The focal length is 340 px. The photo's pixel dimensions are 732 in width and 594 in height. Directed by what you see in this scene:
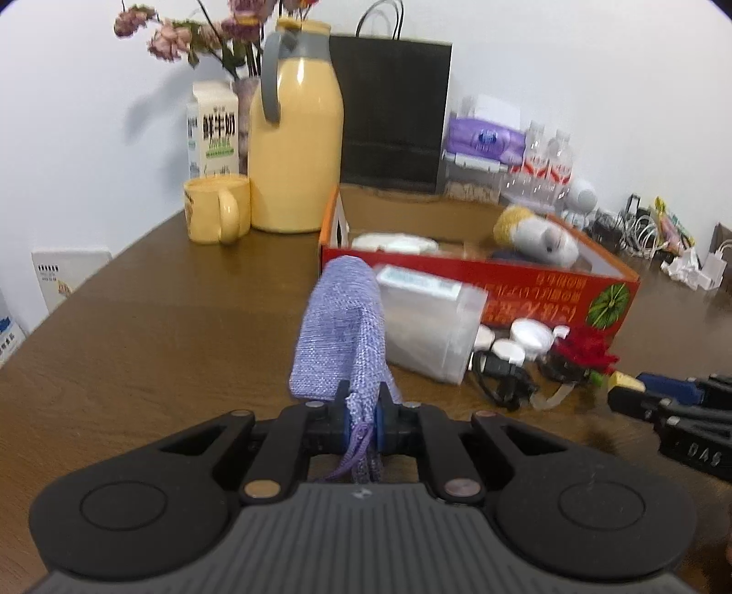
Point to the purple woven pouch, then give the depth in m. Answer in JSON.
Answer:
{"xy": [341, 334], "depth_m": 0.154}

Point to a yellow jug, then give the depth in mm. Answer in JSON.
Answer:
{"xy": [295, 151], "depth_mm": 413}

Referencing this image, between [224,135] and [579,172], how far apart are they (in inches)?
29.72

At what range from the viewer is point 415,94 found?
0.49m

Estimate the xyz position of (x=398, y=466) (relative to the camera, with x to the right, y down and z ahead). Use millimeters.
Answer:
(19, 89, 173)

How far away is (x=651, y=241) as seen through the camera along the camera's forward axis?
61.8cm

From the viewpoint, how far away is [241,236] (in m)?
0.45

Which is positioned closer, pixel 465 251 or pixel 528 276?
pixel 528 276

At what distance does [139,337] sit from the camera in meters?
0.24

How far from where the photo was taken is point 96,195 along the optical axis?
2.177ft

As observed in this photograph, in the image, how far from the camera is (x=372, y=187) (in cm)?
57.7

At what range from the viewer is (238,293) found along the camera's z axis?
1.049ft

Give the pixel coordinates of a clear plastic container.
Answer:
[430,329]

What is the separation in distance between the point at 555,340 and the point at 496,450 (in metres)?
0.23

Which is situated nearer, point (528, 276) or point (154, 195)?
point (528, 276)

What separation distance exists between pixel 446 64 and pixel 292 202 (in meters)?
0.35

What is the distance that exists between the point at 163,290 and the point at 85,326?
3.74 inches

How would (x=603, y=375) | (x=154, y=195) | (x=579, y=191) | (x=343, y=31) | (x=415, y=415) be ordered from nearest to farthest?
(x=415, y=415)
(x=603, y=375)
(x=343, y=31)
(x=579, y=191)
(x=154, y=195)

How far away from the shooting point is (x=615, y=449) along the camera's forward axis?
7.11 inches

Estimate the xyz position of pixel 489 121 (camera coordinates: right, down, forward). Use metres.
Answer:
(0.220, -0.323, 0.508)
